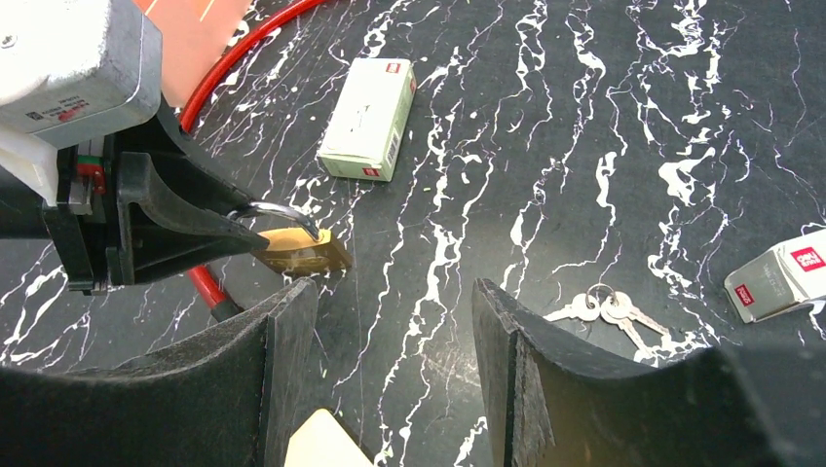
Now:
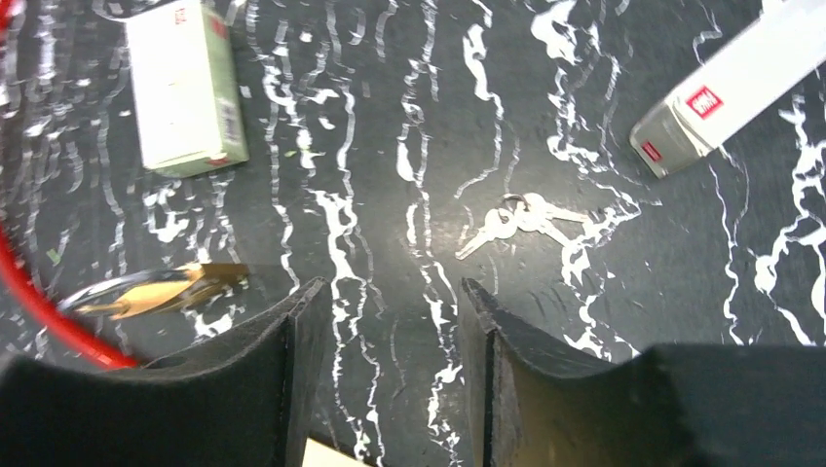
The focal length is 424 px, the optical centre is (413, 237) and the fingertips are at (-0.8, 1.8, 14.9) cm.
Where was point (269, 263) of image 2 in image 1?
[372, 264]
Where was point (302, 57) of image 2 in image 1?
[464, 127]
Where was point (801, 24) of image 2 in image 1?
out of view
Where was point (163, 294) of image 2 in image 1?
[287, 240]
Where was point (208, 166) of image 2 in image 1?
[360, 174]
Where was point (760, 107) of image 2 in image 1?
out of view
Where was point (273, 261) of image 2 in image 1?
[376, 264]
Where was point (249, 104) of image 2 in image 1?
[409, 144]
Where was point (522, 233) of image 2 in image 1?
[603, 322]
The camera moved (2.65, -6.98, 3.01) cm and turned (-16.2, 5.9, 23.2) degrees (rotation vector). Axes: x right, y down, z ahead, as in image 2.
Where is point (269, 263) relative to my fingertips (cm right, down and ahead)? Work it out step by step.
Match in image 1: (372, 264)
Lens distortion: small
Corrected for the turn = (372, 264) rotated by (16.2, -5.9, -23.2) degrees = (317, 169)
Disparity in y = 169 − 263 = -94 px
Pixels from centre = 169 − 237 = -68 px
Depth = (focal length × move down − pixels from centre × move ahead) / disparity = (424 × (-6.98) − (-68) × 3.01) / (-94) = (-2959.52 − (-204.68)) / (-94) = -2754.84 / (-94) = 29.3 cm
Right of the camera = (x − centre x) × depth / focal length = (269 − 413) × 29.3 / 424 = -10.0 cm
Down from the camera = (y − centre y) × depth / focal length = (263 − 237) × 29.3 / 424 = 1.8 cm
Offset = (right, down, depth) − fingertips = (-10.0, 1.8, 29.3) − (-0.8, 1.8, 14.9) = (-9.2, 0.0, 14.4) cm
Between the fingers? no
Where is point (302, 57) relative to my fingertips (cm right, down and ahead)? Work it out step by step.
Match in image 1: (464, 127)
Lens distortion: small
Corrected for the turn = (464, 127) rotated by (16.2, -5.9, -23.2) degrees = (345, -16)
Disparity in y = -16 − 57 = -73 px
Pixels from centre = -16 − 237 = -253 px
Depth = (focal length × move down − pixels from centre × move ahead) / disparity = (424 × (-6.98) − (-253) × 3.01) / (-73) = (-2959.52 − (-761.53)) / (-73) = -2197.99 / (-73) = 30.1 cm
Right of the camera ≈ -8.0 cm
Down from the camera ≈ -12.9 cm
Offset = (right, down, depth) − fingertips = (-8.0, -12.9, 30.1) − (-0.8, 1.8, 14.9) = (-7.2, -14.7, 15.2) cm
Between the fingers? no
